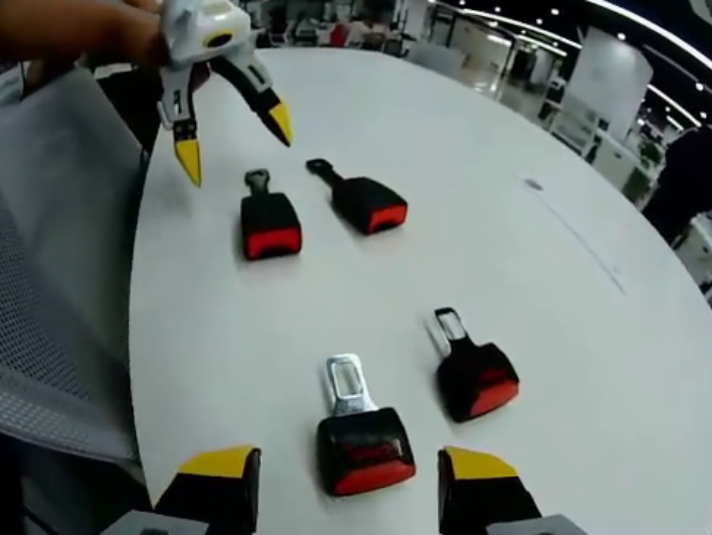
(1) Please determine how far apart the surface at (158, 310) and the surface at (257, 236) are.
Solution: 10.2 centimetres
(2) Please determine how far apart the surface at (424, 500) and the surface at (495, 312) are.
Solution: 17.7 centimetres
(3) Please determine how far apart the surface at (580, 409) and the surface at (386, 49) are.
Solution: 525.7 centimetres
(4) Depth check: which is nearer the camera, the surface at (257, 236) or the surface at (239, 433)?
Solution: the surface at (239, 433)
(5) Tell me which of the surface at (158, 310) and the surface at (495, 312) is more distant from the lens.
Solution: the surface at (495, 312)
